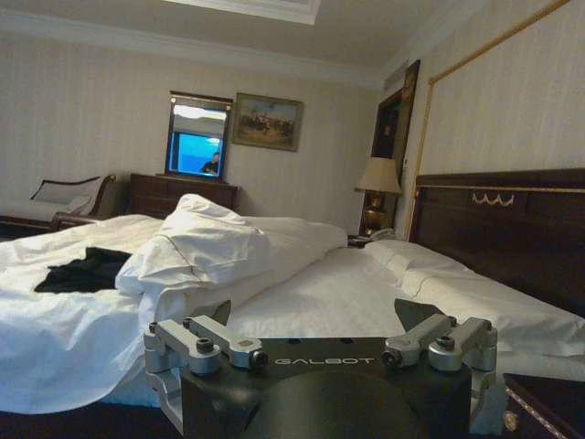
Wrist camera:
[request] what is distance of the spot at x=310, y=33 to the camera
[reply] 362 cm.
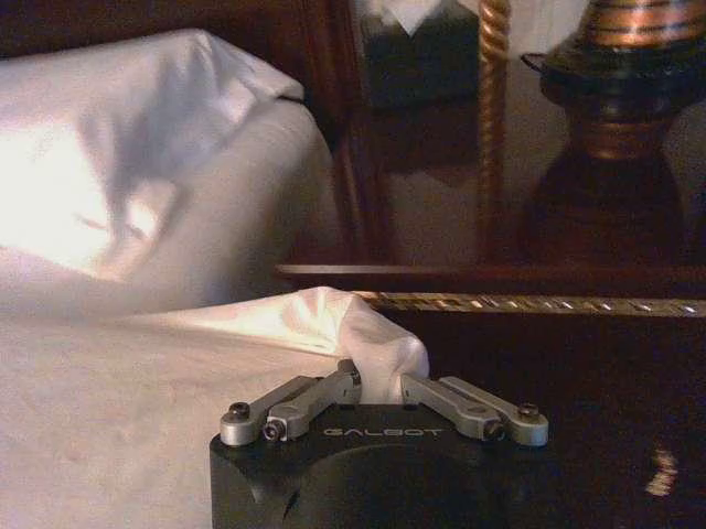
[request] what is distance of the spot at x=78, y=192 to the camera
[reply] 45 cm.
